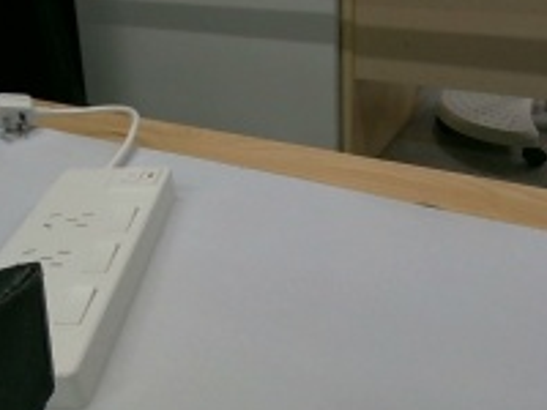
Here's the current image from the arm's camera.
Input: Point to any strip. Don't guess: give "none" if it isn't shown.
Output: (80, 271)
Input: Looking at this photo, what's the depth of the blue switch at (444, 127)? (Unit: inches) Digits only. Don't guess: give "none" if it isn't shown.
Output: none
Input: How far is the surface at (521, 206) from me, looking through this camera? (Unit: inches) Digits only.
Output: 17.9
